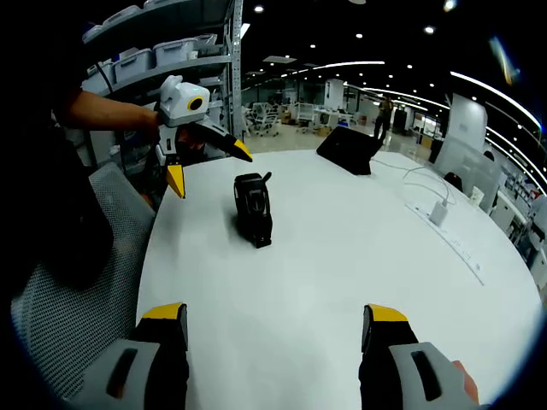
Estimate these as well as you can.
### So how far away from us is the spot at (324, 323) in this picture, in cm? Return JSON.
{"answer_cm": 17.5}

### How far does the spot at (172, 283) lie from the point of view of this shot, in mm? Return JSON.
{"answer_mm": 210}

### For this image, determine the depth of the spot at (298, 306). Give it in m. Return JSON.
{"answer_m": 0.194}

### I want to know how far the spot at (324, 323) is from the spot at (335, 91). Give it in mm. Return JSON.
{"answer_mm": 5965}

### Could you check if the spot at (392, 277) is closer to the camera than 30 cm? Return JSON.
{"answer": true}

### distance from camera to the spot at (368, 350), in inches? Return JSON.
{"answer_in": 2.6}

